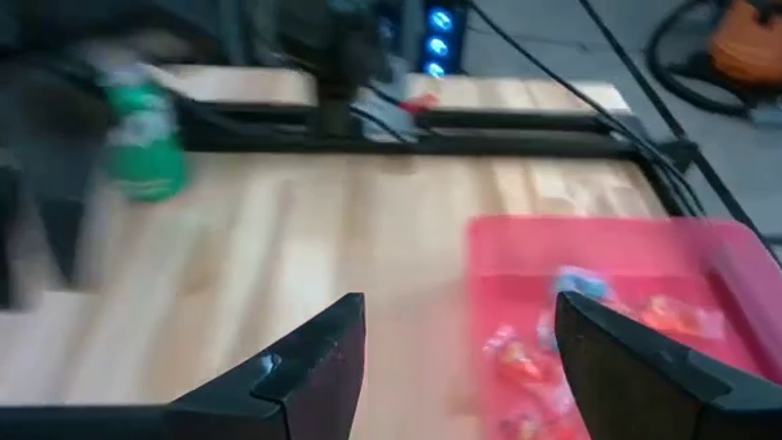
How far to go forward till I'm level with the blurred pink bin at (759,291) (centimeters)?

23.4 cm

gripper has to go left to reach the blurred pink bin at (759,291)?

No

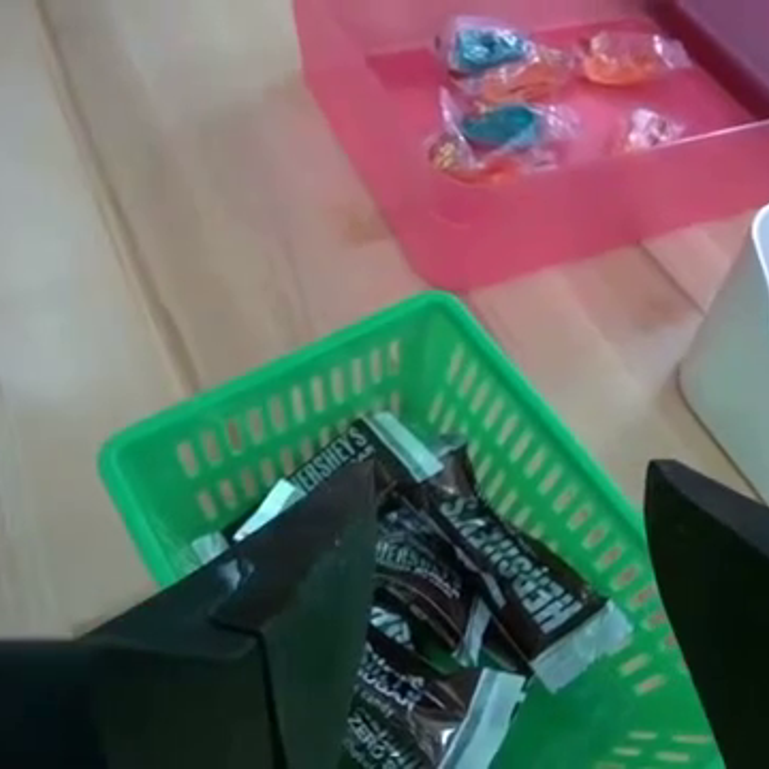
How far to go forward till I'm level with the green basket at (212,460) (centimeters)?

8.5 cm

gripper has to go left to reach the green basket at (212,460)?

Yes

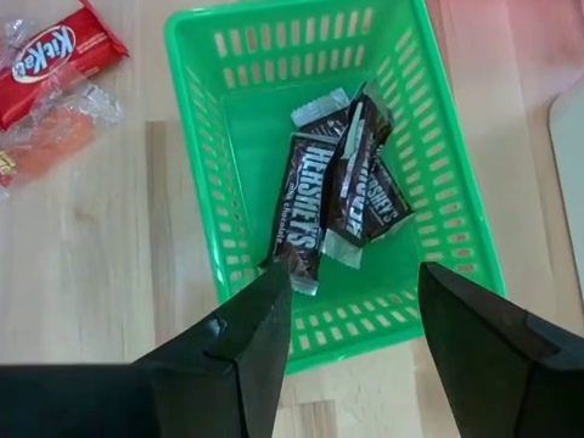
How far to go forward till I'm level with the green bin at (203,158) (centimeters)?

6.3 cm

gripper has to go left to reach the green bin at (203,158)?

Yes

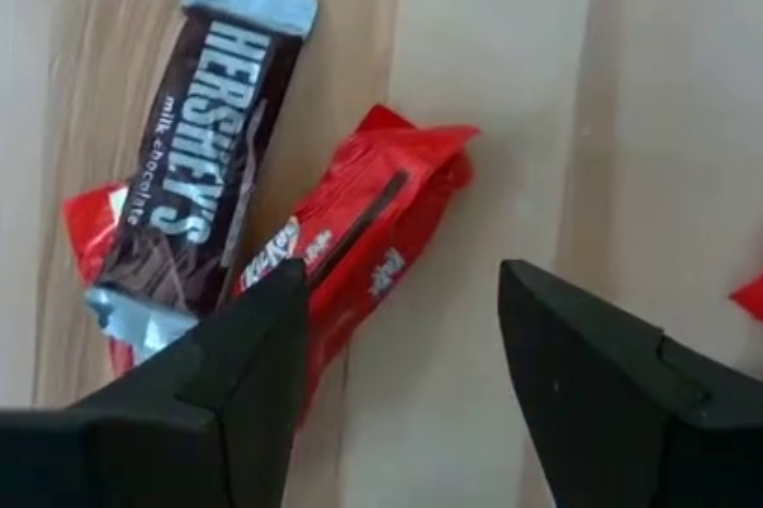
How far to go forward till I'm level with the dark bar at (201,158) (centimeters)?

3.3 cm

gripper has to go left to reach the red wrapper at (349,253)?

Yes

